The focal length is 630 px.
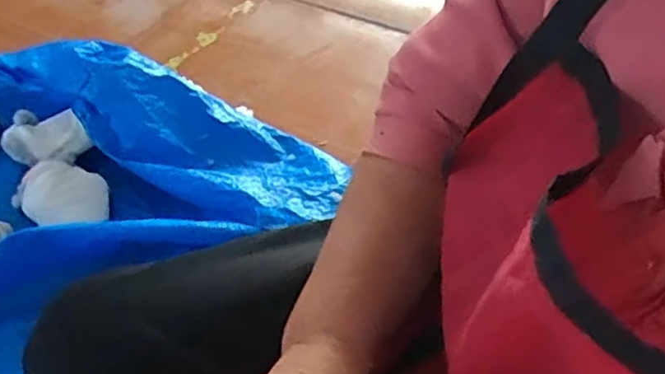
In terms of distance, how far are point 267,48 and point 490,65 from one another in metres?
1.056

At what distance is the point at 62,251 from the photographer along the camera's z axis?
87.8 centimetres

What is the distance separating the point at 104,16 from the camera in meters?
1.410

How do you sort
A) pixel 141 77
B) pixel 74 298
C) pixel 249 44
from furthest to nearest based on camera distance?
1. pixel 249 44
2. pixel 141 77
3. pixel 74 298

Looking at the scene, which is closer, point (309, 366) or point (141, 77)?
point (309, 366)

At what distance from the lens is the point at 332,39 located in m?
1.338

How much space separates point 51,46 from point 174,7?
33.6cm

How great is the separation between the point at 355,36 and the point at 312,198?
0.501m

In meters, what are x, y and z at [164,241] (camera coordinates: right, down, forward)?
(-0.244, 0.079, 0.917)

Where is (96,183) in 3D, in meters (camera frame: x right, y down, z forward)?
(-0.382, -0.006, 1.024)

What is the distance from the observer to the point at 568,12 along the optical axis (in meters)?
0.232

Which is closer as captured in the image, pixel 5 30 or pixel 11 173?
pixel 11 173

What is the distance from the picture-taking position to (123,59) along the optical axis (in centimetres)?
104.5

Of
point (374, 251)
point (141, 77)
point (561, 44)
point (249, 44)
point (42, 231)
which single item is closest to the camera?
point (561, 44)

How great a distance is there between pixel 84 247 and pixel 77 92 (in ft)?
1.014

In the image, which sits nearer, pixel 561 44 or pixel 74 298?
pixel 561 44

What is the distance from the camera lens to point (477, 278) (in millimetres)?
282

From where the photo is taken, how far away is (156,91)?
41.51 inches

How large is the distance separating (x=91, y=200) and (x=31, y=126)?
0.655 ft

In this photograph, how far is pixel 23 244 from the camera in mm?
870

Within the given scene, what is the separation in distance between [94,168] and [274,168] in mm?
296

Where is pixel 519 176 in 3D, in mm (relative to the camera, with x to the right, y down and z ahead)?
(79, -4, 267)

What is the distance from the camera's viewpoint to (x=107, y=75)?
1.022m
